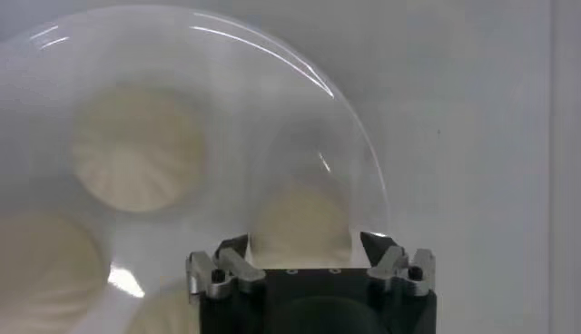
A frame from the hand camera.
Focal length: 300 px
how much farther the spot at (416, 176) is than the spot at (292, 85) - 5.1 cm
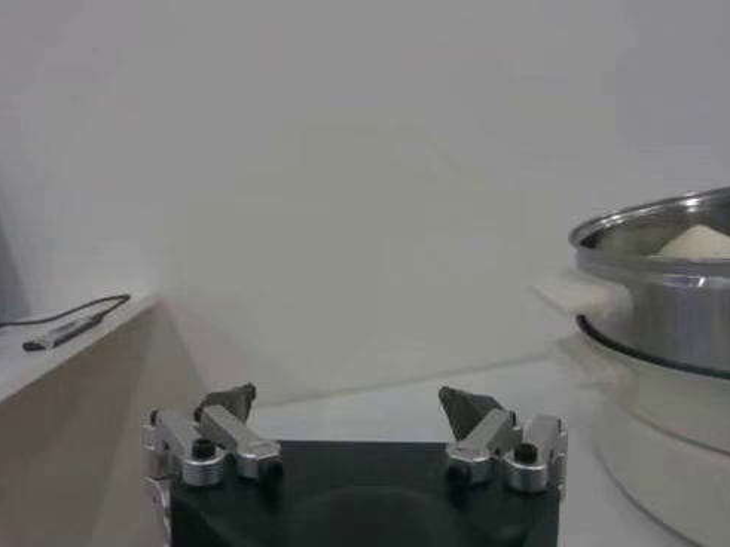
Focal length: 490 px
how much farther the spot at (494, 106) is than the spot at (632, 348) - 27.8 cm
